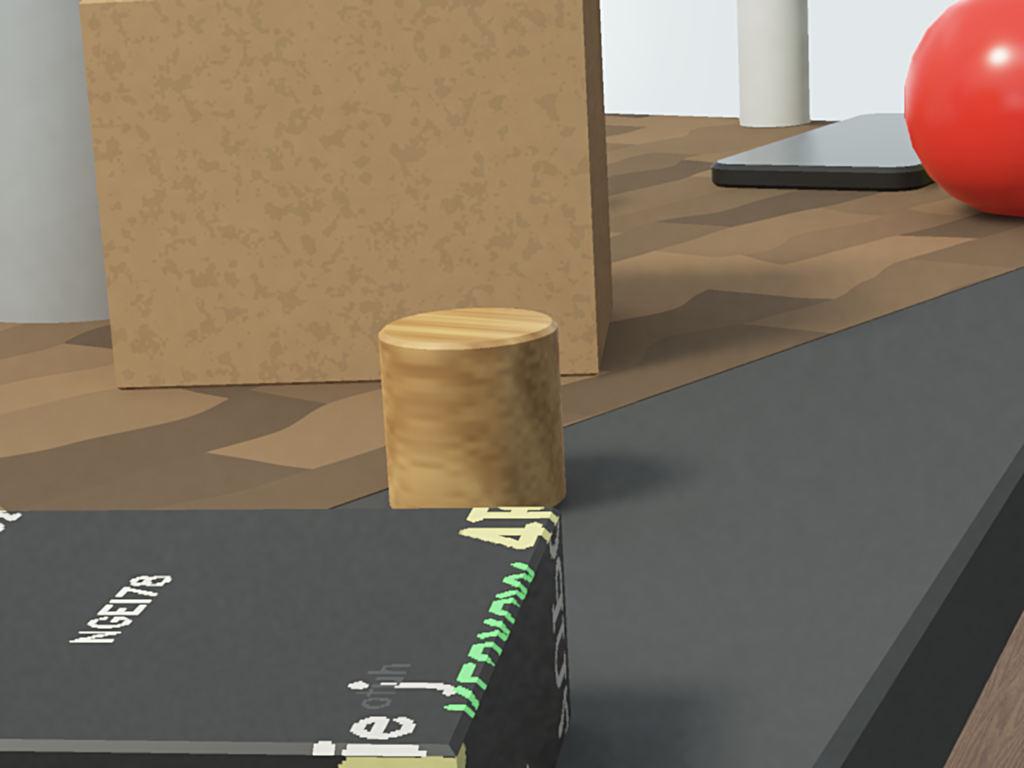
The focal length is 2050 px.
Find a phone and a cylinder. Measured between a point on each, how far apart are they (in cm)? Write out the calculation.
Phone: at (832, 159), depth ≈ 69.7 cm
Cylinder: at (473, 409), depth ≈ 33.2 cm
Difference in the image plane ≈ 14.0 cm
Depth difference = 69.7 − 33.2 = 36.5 cm
Straight-line distance = √(difference in the image plane² + depth difference²) = √(14.0² + 36.5²) = 39.1 cm
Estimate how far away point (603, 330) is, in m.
0.461
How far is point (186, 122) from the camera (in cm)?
43.2
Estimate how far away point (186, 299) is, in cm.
44.1
